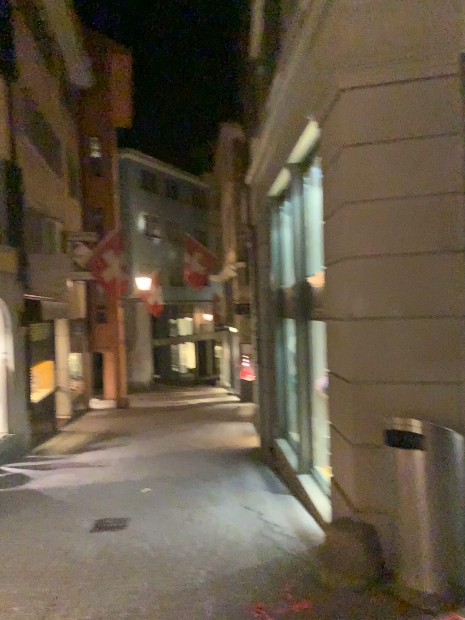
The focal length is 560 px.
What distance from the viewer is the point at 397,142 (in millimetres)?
4110

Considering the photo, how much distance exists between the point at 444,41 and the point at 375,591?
3841 millimetres

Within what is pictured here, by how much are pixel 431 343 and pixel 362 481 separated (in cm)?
117

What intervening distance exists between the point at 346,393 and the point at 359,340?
444mm

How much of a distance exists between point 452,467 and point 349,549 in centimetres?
96

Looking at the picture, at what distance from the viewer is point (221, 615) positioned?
12.0 feet

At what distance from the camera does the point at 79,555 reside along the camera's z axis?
16.3 feet

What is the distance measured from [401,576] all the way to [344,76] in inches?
140

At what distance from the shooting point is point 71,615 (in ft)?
12.5

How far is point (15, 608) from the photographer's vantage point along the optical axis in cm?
395

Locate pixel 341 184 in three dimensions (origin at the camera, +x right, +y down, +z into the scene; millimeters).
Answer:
(819, -946, 4259)

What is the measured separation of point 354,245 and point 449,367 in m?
1.12

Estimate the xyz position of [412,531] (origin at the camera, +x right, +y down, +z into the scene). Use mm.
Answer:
(1146, 1408, 3593)

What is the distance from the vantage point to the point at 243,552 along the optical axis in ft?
15.8

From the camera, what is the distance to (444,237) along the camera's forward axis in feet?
13.3

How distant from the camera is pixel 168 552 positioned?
4.93m

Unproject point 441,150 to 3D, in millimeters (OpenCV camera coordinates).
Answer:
(1488, -1137, 4033)

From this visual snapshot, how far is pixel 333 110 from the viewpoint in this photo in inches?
169
